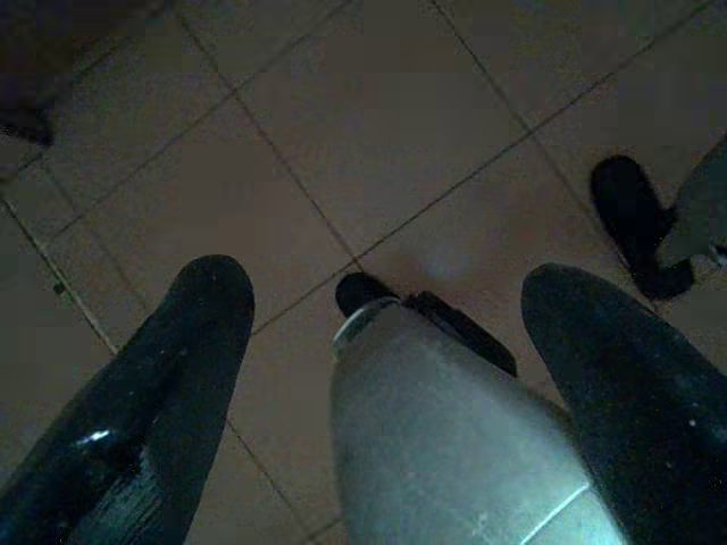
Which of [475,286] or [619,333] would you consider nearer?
[619,333]

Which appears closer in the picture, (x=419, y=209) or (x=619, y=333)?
(x=619, y=333)

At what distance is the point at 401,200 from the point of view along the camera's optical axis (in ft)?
2.030

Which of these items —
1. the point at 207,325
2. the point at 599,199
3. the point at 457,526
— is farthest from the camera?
the point at 599,199

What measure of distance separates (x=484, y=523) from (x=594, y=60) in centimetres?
65.2

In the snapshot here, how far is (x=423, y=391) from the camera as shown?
13.3 cm

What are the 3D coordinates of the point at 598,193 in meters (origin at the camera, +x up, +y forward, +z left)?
(0.101, 0.592, -0.295)

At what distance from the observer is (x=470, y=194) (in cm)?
61.2

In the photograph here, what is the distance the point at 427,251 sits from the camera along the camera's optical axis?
617mm

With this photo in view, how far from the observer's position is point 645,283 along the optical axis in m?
0.597

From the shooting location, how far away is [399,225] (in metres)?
0.621

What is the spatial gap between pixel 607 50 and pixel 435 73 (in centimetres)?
22.3

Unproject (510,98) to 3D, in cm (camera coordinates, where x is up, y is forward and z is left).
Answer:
(22.4, 59.5, -18.4)

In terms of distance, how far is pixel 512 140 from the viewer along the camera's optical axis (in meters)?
0.613

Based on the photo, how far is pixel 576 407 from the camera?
0.085 meters

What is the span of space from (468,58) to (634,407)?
626 millimetres

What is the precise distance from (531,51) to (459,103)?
0.367ft

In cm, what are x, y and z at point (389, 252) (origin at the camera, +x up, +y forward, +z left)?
(2.6, 62.4, -2.8)

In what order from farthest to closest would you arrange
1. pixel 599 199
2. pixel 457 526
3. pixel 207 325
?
pixel 599 199 → pixel 457 526 → pixel 207 325

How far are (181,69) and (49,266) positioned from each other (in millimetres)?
335

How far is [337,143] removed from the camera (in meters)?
0.614

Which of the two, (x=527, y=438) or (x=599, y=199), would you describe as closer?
(x=527, y=438)

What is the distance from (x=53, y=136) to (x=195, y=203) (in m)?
0.218
